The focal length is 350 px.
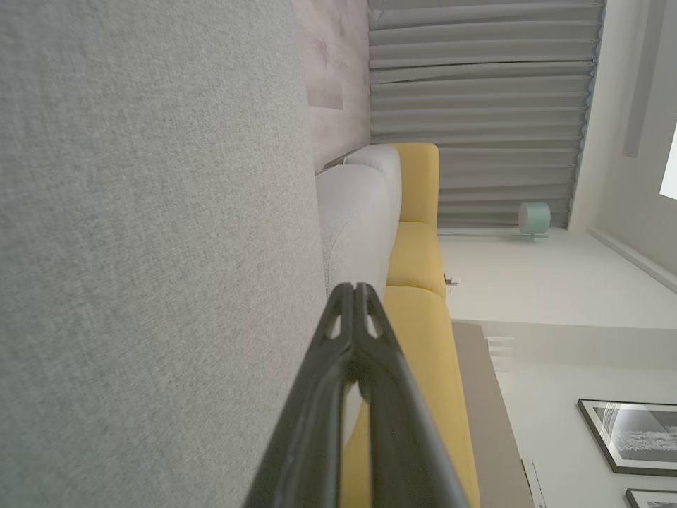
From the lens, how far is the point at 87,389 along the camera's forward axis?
117 millimetres

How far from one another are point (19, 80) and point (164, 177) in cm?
6.1

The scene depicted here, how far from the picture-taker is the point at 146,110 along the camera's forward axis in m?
0.144

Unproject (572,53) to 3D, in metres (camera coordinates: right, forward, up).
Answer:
(2.080, 2.953, 1.782)

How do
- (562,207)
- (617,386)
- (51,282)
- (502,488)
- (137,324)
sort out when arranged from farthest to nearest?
(562,207) > (617,386) > (502,488) > (137,324) > (51,282)

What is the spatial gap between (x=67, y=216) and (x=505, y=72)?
379.2 centimetres

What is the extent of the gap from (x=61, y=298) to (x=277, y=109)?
0.220 meters

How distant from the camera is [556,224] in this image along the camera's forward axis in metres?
3.499

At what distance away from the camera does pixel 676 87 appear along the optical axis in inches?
92.16

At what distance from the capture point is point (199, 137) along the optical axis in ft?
0.586

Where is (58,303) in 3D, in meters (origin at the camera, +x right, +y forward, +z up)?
(-0.089, 0.109, -0.016)

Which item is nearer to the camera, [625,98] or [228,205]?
[228,205]

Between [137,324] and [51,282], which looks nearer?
[51,282]

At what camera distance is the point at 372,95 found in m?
3.422

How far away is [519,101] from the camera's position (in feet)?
10.419

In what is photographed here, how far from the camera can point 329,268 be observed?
637 millimetres

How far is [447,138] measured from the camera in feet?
11.233

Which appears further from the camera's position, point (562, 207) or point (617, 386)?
point (562, 207)

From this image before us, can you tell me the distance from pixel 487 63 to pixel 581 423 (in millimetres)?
3015

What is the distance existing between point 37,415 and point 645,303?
2.767 metres

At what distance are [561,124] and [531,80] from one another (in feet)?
1.674

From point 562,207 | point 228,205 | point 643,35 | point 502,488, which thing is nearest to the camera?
point 228,205

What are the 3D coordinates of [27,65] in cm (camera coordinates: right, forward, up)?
(-9.0, 9.9, 5.5)
